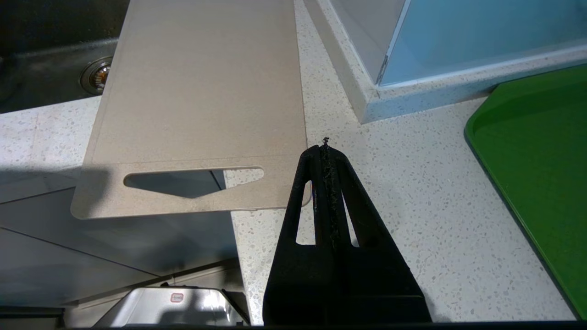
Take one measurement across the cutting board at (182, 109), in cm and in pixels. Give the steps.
Actual size ≈ 25.7 cm
Edges: (98, 109), (303, 109)
Apparent size = 303 - 98 = 205 px
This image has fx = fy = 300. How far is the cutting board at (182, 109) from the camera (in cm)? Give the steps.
Depth = focal length * actual size / apparent size = 300 * 25.7 / 205 = 37.6 cm
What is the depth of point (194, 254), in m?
0.855
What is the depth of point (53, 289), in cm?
78.1
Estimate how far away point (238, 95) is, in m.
0.380
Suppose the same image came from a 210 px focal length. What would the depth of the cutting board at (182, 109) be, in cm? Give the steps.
Depth = focal length * actual size / apparent size = 210 * 25.7 / 205 = 26.3 cm
